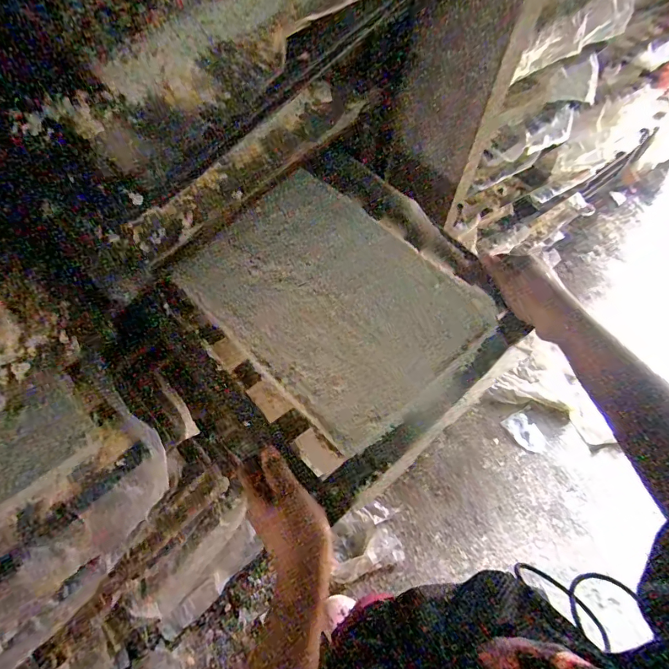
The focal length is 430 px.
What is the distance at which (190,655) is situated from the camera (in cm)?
116.0

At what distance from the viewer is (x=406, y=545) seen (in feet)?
4.347

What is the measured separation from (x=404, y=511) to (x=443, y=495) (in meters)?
0.147

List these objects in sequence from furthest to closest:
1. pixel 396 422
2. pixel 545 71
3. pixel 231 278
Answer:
pixel 545 71
pixel 231 278
pixel 396 422

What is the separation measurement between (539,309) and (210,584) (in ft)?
3.533

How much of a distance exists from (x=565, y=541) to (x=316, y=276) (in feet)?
4.479

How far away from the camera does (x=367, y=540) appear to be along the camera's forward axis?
1.316m

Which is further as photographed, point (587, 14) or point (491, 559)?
point (491, 559)

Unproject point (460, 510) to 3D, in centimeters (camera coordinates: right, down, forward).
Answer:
(41.0, 57.1, 139.4)

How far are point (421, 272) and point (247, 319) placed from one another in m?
0.200

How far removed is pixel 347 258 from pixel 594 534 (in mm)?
1399

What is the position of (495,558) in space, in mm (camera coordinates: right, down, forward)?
(494, 686, 1312)

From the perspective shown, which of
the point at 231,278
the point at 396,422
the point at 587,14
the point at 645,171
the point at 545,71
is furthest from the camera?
the point at 645,171

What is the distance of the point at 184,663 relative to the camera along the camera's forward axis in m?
1.145

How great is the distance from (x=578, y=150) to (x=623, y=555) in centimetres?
121.2

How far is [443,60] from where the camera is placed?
49.4 centimetres

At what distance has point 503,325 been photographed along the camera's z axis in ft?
1.526

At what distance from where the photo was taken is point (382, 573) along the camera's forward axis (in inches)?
50.30

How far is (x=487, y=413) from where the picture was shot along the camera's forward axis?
1587mm

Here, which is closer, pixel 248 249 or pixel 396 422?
pixel 396 422

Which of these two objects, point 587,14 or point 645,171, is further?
point 645,171

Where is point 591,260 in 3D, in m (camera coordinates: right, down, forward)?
(1.183, -0.339, 1.975)

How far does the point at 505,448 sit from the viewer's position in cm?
152.0
